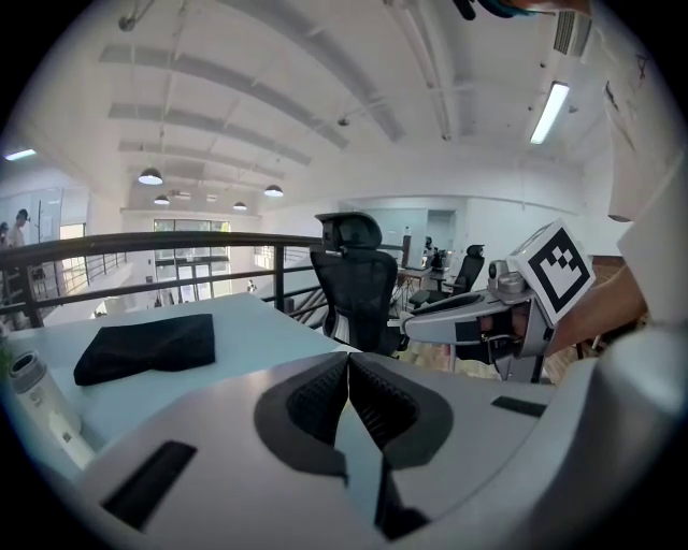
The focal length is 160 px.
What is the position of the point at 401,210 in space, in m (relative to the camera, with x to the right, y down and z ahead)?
(1.699, -1.917, 4.752)

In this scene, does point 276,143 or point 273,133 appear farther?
point 276,143

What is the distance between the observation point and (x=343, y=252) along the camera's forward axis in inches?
26.64

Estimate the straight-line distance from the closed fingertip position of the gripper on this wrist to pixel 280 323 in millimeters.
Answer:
402

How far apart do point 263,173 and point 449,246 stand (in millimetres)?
6491

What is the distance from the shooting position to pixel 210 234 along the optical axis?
0.63 metres

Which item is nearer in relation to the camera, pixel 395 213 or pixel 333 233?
pixel 333 233

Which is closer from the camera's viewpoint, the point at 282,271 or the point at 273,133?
the point at 282,271

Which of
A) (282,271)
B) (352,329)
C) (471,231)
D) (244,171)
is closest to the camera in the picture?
(352,329)

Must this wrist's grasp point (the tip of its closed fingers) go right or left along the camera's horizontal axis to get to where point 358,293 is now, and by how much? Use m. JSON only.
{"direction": "right", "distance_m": 0.047}

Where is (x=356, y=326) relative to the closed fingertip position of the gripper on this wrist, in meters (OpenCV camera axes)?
(0.041, 0.238, 0.720)

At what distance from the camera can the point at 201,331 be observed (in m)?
0.30

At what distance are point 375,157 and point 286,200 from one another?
3535mm

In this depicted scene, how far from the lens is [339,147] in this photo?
3733mm

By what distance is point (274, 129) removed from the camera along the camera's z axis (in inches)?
117.76

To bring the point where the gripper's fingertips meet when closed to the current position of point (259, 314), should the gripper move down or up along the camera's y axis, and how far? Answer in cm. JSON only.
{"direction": "down", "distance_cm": 8.7}

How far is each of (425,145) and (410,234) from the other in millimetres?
2072

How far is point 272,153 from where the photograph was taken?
3779mm

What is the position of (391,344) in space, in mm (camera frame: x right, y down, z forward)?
(263, 433, 889)

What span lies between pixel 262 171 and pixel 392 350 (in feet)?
19.97

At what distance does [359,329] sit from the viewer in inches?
32.88

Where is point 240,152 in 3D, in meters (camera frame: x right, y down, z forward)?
(-3.037, -3.395, 3.486)

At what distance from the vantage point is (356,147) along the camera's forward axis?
3764 millimetres

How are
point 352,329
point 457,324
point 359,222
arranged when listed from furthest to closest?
point 352,329, point 359,222, point 457,324

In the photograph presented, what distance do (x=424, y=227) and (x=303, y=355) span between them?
16.387 feet

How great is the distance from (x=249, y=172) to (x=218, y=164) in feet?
3.43

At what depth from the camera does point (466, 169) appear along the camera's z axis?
8.082ft
